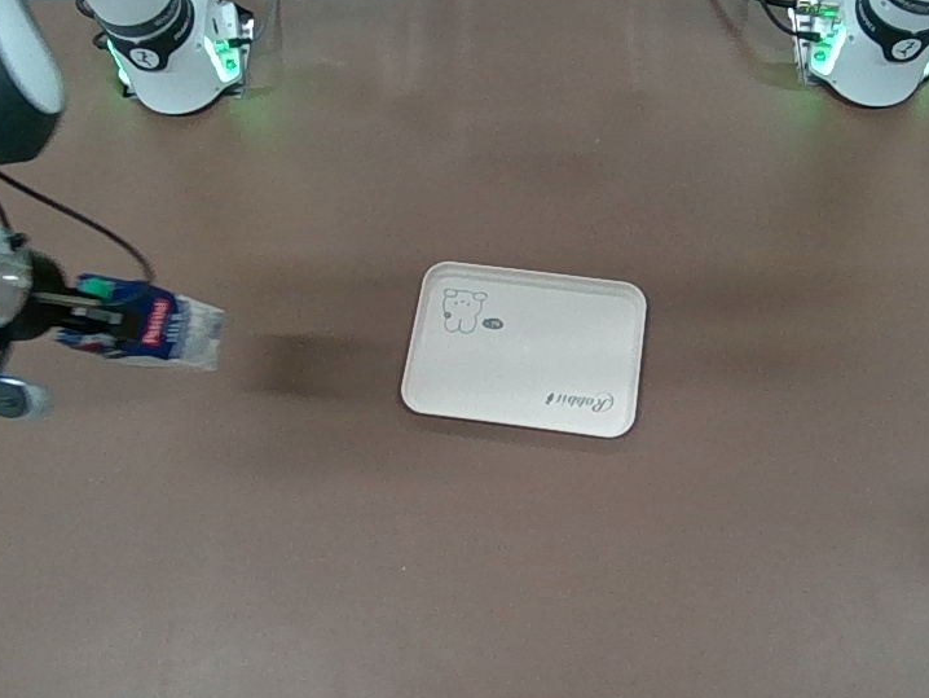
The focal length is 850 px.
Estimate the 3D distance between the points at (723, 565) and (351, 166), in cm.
75.6
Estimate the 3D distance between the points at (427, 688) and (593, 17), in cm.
99.5
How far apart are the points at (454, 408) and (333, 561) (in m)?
0.243
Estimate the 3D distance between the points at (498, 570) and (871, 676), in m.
0.450
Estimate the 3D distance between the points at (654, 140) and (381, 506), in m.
0.657
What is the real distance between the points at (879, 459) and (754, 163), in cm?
45.4
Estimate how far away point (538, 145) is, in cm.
124.2
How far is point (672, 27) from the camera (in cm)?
132.4
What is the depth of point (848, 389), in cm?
111.1
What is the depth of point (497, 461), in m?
1.090
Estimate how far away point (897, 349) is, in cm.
113.0
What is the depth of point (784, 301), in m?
1.157
